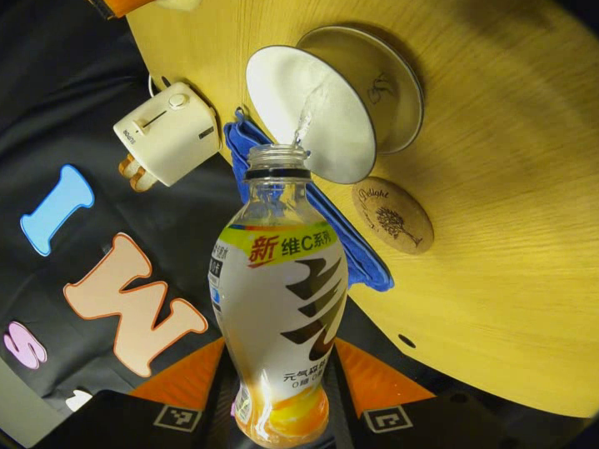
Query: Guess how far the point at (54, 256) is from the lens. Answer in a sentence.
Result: Its depth is about 21.5 inches.
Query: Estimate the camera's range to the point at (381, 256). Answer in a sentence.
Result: I'd say 13.2 inches.
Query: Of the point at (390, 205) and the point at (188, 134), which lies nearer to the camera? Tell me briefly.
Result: The point at (390, 205), by the look of it.
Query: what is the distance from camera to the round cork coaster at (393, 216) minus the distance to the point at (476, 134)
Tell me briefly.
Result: About 4.5 inches.
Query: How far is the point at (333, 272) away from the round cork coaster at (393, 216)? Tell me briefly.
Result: Approximately 5.7 inches.
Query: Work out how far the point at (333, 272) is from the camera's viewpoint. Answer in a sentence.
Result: It's 3.8 inches away.
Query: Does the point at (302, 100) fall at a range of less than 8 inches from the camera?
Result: Yes
